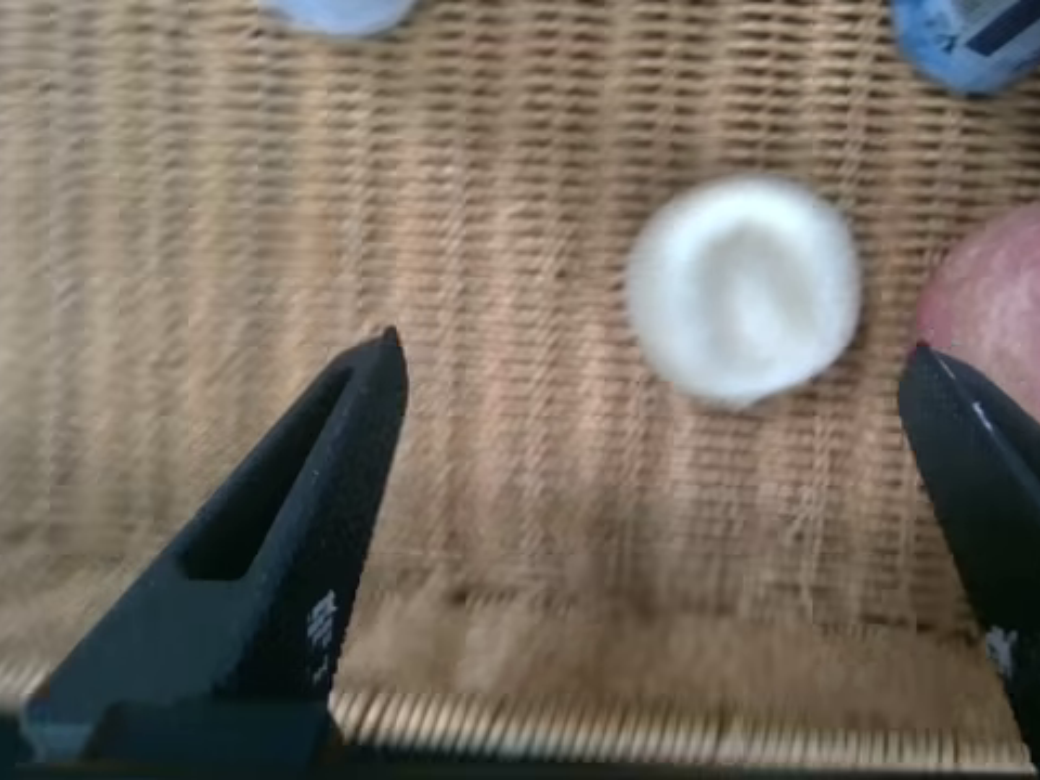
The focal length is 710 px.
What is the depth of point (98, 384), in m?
0.205
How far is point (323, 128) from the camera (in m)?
0.203
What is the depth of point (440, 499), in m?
0.209
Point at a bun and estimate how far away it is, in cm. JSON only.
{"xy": [746, 287], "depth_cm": 17.1}
